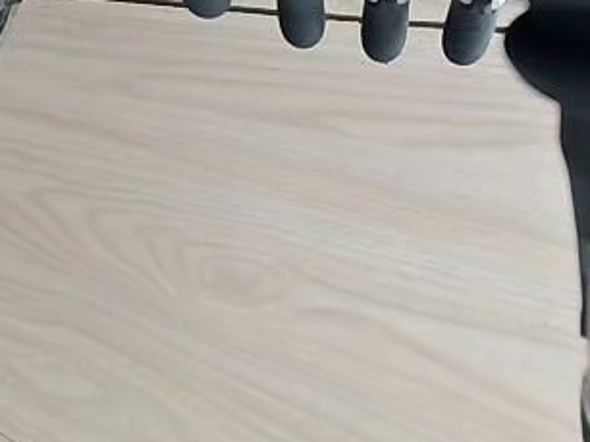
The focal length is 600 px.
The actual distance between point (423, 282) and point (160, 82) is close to 12.7 inches.
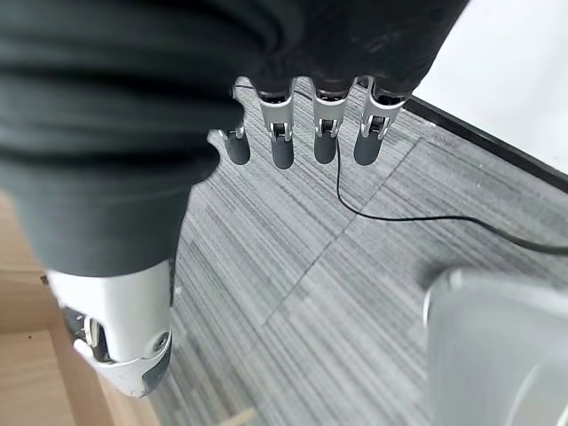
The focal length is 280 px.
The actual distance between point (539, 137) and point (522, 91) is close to 3.9 inches.
